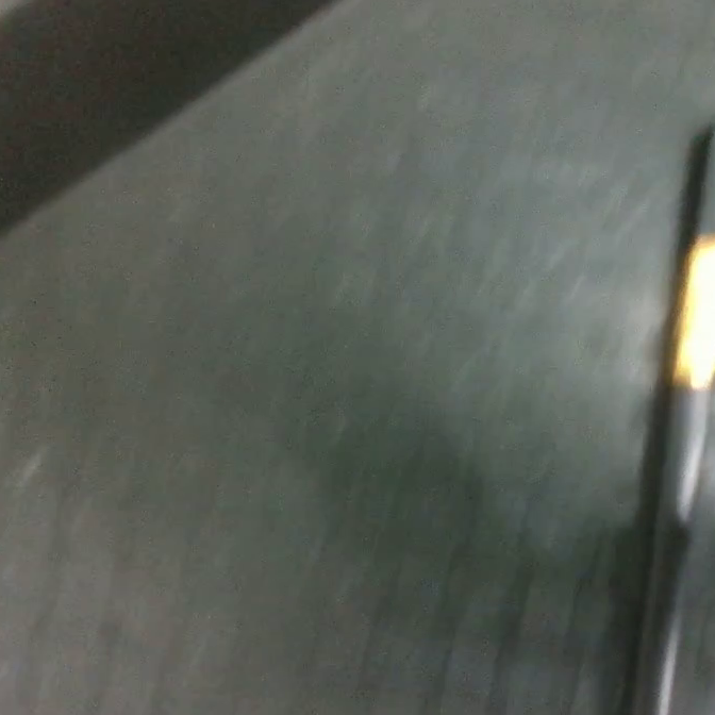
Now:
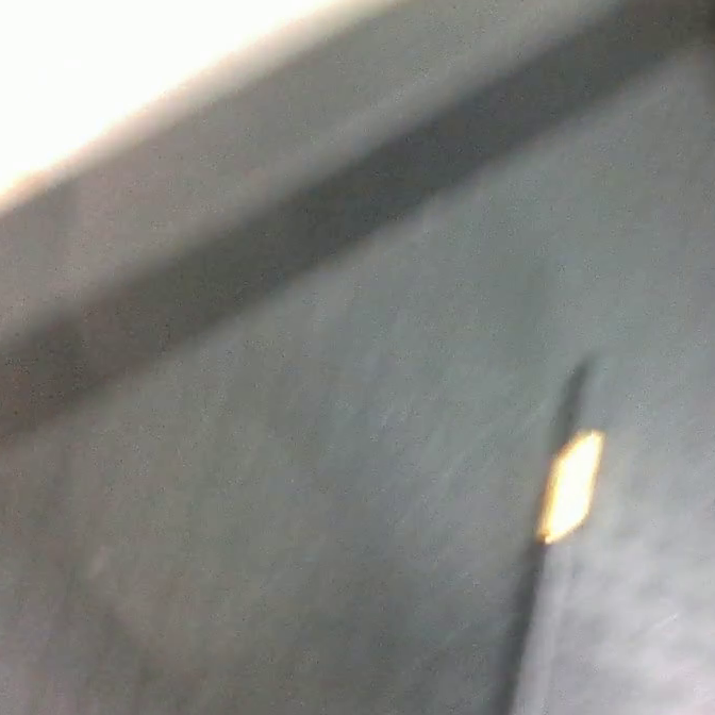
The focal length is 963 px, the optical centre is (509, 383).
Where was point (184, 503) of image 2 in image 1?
[143, 372]
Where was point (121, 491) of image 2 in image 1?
[50, 360]
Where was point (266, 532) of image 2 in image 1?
[266, 405]
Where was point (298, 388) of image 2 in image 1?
[290, 190]
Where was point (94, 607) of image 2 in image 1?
[32, 528]
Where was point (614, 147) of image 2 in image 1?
out of view
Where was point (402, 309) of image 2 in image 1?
[434, 55]
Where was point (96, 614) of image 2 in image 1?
[36, 538]
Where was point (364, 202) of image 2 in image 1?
out of view
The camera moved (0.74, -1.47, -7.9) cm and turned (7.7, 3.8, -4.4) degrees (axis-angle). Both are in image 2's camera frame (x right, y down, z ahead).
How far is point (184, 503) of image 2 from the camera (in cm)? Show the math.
Match in image 1: (143, 372)
Lens distortion: small
Without the rotation = (143, 372) rotated by (-7.7, -3.8, 4.4) degrees = (63, 472)
Shift in x = 63 - 184 = -121 px
Pixels from centre = 63 - 509 = -446 px
Depth = (focal length * move right - pixels from centre * move ahead) / shift = (963 * 0.74 - (-446) * (-7.9)) / (-121) = (712.62 - 3523.4) / (-121) = -2810.78 / (-121) = 23.2 cm
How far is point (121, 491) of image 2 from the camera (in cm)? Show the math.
Match in image 1: (50, 360)
Lens distortion: small
Without the rotation = (50, 360) rotated by (-7.7, -3.8, 4.4) degrees = (-35, 452)
Shift in x = -35 - 121 = -156 px
Pixels from centre = -35 - 509 = -544 px
Depth = (focal length * move right - pixels from centre * move ahead) / shift = (963 * 0.74 - (-544) * (-7.9)) / (-156) = (712.62 - 4297.6) / (-156) = -3584.98 / (-156) = 23.0 cm
